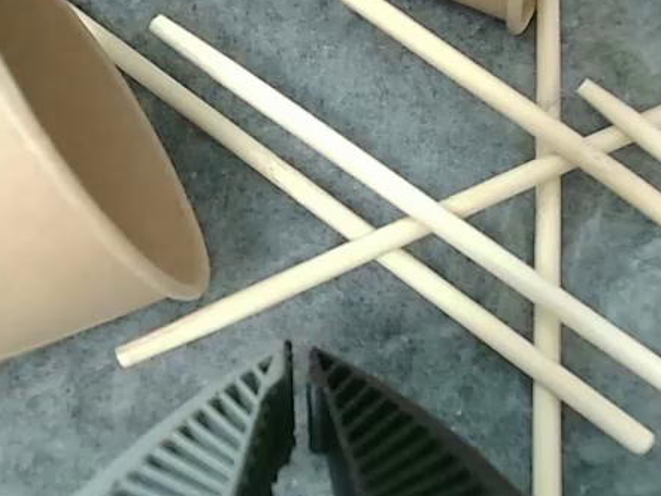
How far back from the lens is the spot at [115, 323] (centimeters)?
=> Approximately 15.3 centimeters.
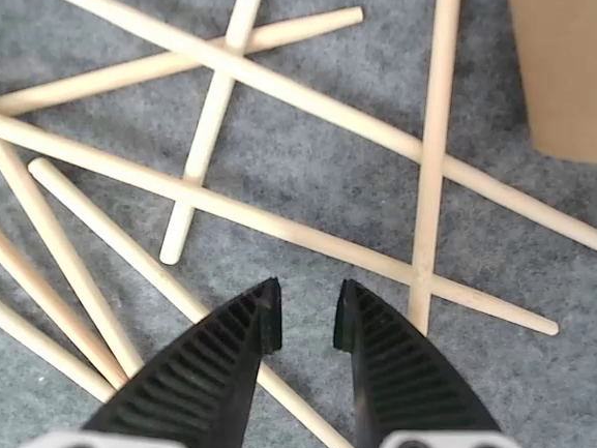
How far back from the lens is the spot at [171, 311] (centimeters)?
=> Approximately 14.6 centimeters.
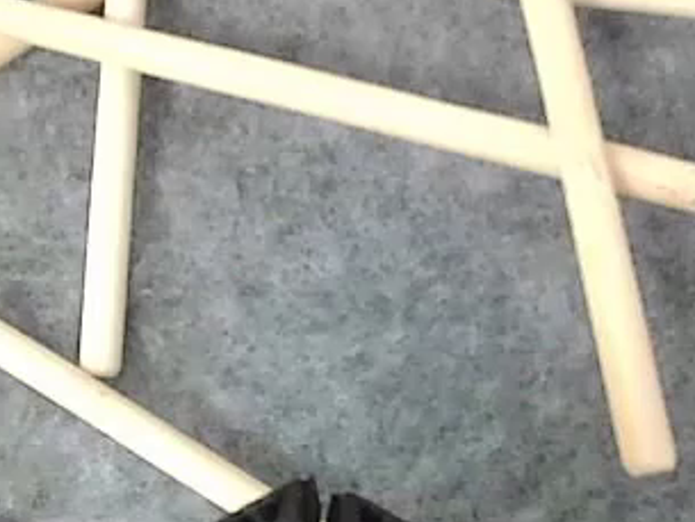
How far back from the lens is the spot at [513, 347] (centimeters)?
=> Approximately 13.7 centimeters.
